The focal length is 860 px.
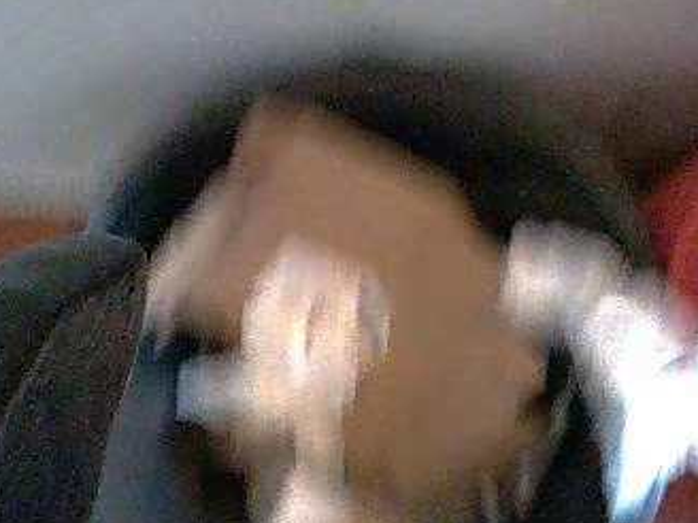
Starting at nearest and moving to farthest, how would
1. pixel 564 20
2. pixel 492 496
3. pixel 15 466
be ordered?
1. pixel 15 466
2. pixel 564 20
3. pixel 492 496

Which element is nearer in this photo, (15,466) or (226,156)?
(15,466)

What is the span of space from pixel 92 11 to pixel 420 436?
11.39 inches

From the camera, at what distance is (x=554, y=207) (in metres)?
0.459

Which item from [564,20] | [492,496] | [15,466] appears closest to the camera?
[15,466]

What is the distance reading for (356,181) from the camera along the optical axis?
475mm

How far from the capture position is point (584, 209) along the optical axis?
0.438 metres

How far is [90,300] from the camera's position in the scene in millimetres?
81

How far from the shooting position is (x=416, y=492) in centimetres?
49.8

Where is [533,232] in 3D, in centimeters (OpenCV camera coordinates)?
(10.4, -1.6, 47.6)

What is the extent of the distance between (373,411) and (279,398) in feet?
0.192

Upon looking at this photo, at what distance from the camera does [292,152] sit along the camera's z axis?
0.458 m

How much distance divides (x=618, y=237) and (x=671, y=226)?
1.36 inches

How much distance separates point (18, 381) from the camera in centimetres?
6.9

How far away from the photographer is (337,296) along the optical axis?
517 mm

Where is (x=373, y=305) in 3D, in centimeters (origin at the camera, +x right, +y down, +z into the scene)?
(1.6, 2.6, 51.6)

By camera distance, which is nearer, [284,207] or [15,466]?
[15,466]

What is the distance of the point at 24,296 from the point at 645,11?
354 mm

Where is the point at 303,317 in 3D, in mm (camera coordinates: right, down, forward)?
(-26, 34, 521)

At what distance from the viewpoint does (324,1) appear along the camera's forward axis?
363 millimetres

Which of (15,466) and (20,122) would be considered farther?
(20,122)

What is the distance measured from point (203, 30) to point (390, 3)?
0.089 m

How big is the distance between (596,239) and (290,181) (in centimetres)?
16.8
